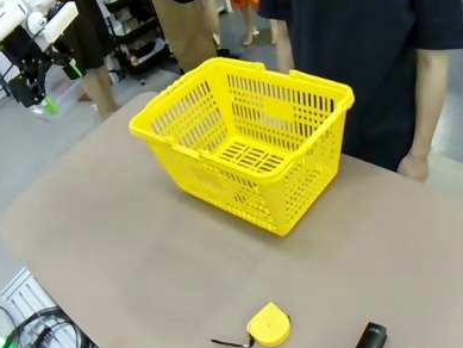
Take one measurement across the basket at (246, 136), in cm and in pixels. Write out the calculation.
Physical size ≈ 27.7 cm
Opposite edges: (208, 202), (270, 71)
Apparent size = √((270 − 208)² + (202 − 71)²) = 145 px
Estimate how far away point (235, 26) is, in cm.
348.4
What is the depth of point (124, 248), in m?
0.82
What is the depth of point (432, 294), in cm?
65.0
